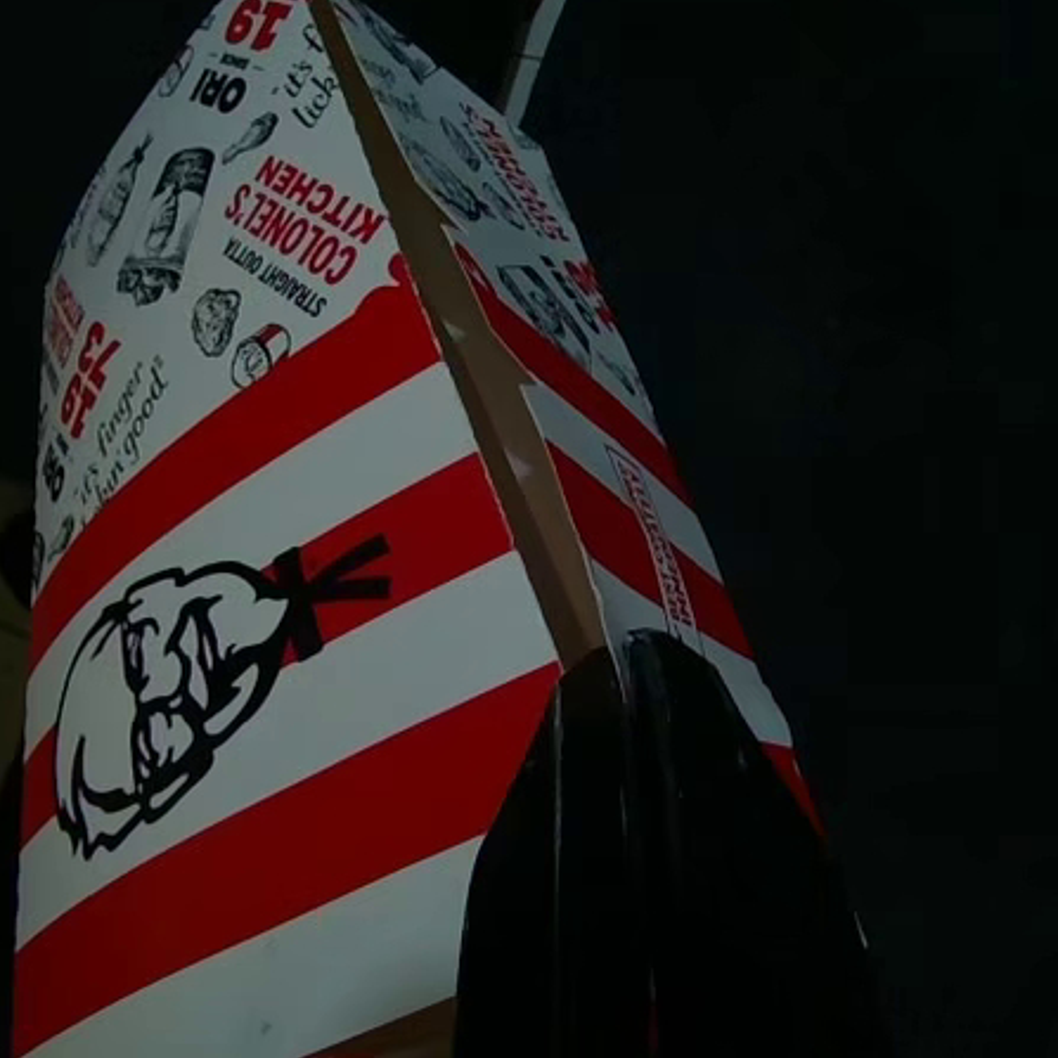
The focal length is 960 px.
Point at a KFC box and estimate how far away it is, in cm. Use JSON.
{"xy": [363, 488], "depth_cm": 13.3}
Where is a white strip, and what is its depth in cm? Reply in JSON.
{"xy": [368, 957], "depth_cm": 11.0}
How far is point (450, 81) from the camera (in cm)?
21.0
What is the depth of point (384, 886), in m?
0.112
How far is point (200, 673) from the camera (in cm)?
13.9
